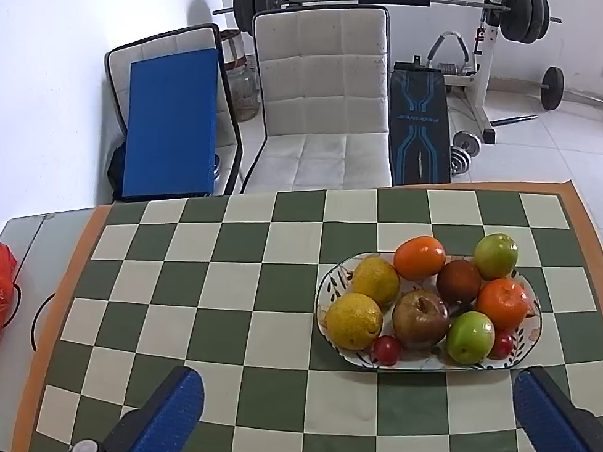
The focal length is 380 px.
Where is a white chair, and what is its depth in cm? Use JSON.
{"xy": [322, 99], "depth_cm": 107.0}
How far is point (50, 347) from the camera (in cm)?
41.7
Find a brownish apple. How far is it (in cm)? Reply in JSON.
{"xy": [418, 319], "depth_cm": 38.3}
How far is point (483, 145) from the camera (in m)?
1.786
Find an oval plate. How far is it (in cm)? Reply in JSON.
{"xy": [528, 332], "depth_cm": 41.2}
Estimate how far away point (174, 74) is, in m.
0.892
